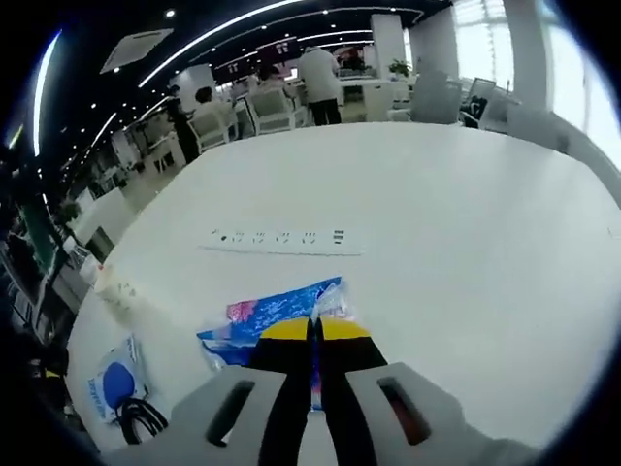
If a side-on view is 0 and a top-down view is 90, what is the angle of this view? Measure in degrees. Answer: 43 deg.
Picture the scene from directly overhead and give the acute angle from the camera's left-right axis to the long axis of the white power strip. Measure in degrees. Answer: 13 deg.
